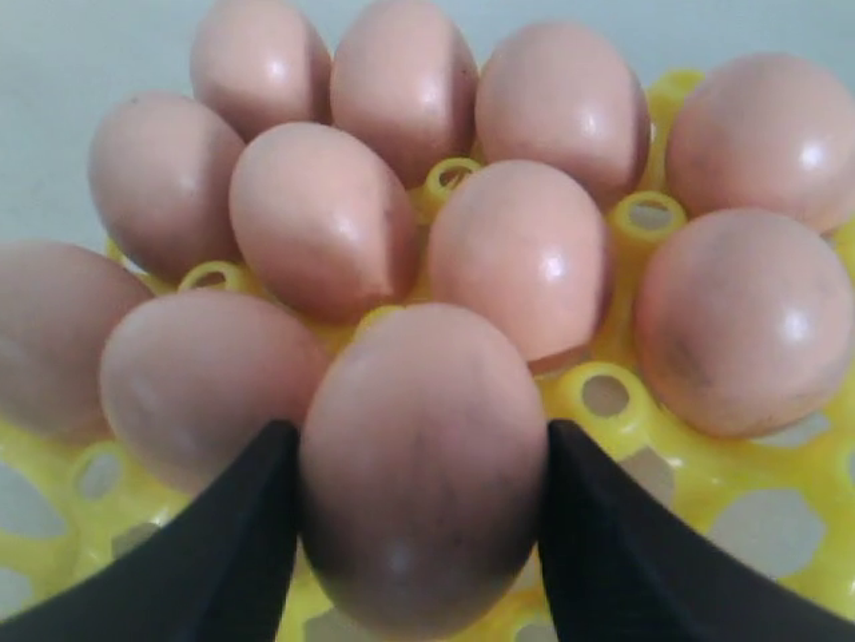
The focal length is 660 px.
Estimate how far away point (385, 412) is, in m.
0.100
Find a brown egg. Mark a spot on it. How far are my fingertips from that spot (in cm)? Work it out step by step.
Where the fingertips would meet: pixel (422, 469), depth ≈ 12.0 cm
Brown egg: pixel (422, 448), depth ≈ 9.8 cm
Forward = object depth - fingertip depth = 9.8 - 12.0 = -2.2 cm
Right of the fingertips ≈ 0.0 cm
Down from the fingertips ≈ -0.9 cm
Distance = sqrt(forward^2 + right^2 + down^2) = sqrt((-2.2)^2 + 0.0^2 + (-0.9)^2) = 2.4 cm
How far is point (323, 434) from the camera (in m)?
0.104
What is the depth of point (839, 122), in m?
0.150
